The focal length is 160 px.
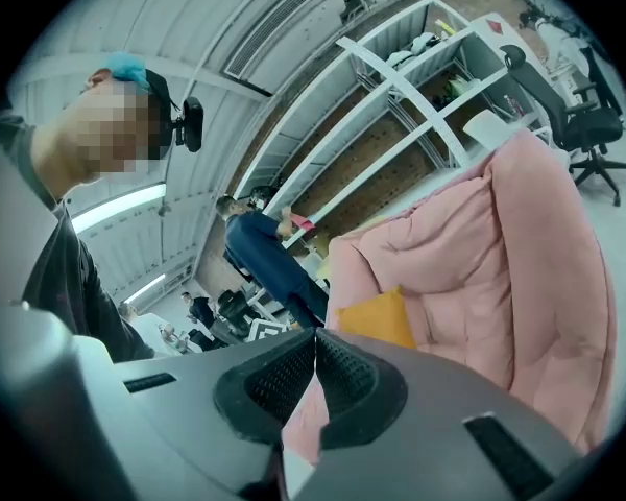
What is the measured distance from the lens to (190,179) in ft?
6.723

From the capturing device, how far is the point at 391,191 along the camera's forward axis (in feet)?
5.340

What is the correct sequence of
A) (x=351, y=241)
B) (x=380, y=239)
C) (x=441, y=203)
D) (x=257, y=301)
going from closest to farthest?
(x=441, y=203), (x=380, y=239), (x=351, y=241), (x=257, y=301)

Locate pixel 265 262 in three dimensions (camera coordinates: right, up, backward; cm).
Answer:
(-32.9, -8.3, -106.5)

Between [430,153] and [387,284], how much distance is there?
1.670 m

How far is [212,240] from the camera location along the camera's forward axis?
132.30 inches

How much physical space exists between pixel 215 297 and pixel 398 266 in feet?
19.067

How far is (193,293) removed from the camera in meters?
4.543

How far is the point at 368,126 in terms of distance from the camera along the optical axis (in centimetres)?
138.8

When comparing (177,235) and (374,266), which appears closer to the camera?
(374,266)

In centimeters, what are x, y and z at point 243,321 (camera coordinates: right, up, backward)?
(-112.6, -115.0, -229.9)

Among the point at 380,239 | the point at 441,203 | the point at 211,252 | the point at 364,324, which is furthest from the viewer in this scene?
the point at 211,252

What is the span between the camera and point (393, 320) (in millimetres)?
342

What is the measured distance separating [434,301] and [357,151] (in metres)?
1.783

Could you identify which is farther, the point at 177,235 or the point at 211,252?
the point at 211,252

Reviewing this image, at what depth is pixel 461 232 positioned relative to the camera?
249mm

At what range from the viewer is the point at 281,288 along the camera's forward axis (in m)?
1.091

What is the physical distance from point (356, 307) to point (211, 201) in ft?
10.974

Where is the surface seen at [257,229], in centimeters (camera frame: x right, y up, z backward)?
(-39.7, 15.3, -108.2)

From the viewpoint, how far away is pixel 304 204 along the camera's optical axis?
2116 mm

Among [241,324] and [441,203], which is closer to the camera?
[441,203]

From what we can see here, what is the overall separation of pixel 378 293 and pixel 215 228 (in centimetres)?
358.4

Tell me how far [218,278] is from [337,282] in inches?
175.64
